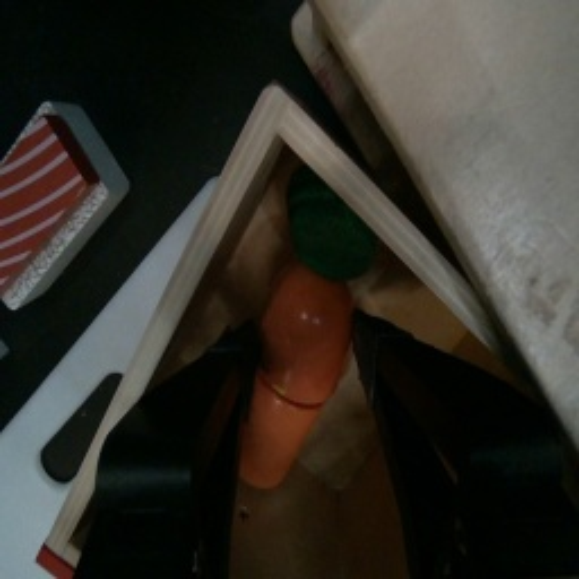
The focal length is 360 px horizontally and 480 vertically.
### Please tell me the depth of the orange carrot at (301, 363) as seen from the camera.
13.1 cm

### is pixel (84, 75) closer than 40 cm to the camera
yes

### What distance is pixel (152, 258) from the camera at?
17.7 cm

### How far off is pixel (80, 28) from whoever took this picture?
15.8 cm

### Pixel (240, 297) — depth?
16.8 cm

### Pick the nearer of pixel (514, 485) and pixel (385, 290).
pixel (514, 485)

